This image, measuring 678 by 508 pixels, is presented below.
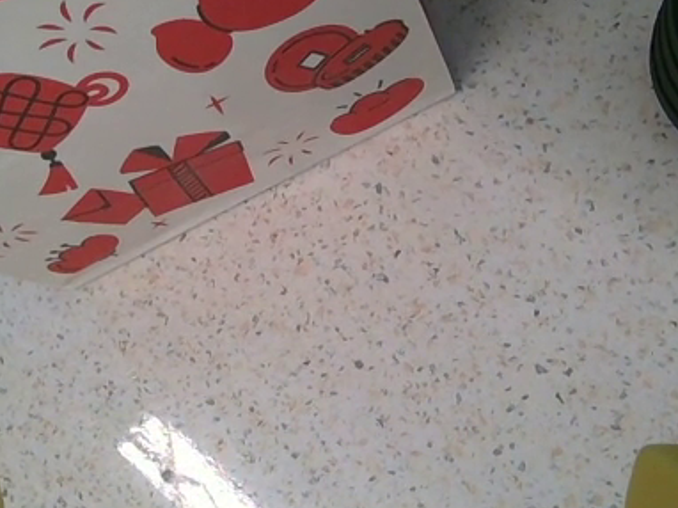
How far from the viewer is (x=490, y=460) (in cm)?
26.7

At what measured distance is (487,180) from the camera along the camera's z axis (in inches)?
11.22

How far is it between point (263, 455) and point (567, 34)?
0.215 meters

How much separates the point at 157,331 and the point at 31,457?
9.1cm

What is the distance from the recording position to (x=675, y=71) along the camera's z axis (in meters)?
0.224

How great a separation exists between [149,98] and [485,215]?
13.9 cm

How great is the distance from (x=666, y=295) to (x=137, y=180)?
20.2 centimetres

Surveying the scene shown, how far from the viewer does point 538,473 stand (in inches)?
10.29

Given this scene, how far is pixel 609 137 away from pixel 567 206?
0.031 m

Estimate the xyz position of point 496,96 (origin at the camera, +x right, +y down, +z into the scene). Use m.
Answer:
(0.065, -0.065, 0.289)

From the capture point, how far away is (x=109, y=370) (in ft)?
1.074

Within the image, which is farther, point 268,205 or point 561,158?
point 268,205

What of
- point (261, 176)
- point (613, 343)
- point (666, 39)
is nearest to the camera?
point (666, 39)

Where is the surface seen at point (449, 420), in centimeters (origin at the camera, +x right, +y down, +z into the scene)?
(4.3, 6.4, 27.4)

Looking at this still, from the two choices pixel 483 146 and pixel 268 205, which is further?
pixel 268 205

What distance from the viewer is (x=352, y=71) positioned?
0.253m

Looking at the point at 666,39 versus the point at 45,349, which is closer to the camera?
the point at 666,39

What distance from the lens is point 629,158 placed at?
0.882 ft

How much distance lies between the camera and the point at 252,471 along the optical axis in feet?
0.972

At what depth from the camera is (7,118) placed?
205mm

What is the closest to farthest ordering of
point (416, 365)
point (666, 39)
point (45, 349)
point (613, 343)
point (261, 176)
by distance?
point (666, 39) → point (613, 343) → point (416, 365) → point (261, 176) → point (45, 349)

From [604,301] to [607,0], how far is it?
12.1cm

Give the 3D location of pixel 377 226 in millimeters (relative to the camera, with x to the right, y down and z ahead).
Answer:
(16, -12, 297)
